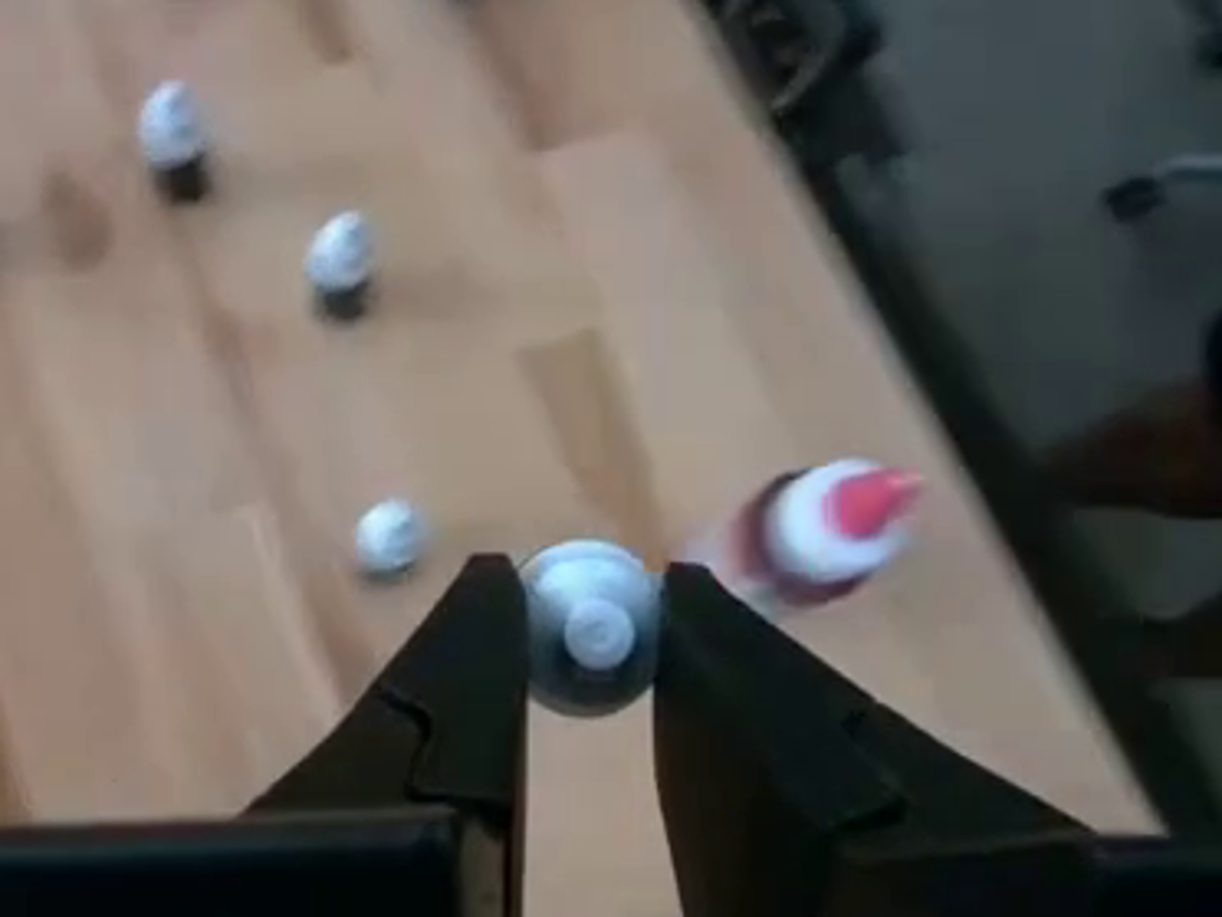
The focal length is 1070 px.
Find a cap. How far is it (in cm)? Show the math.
Pixel: (836, 514)
Edges: (767, 522), (905, 522)
Size in the image = 905 − 767 = 138 px
Physical size ≈ 3.3 cm
Depth = focal length × physical size ÷ size in the image = 1070 × 3.3 ÷ 138 = 25.6 cm
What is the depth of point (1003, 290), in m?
1.424
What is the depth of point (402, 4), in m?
0.401
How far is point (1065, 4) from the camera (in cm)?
164.4
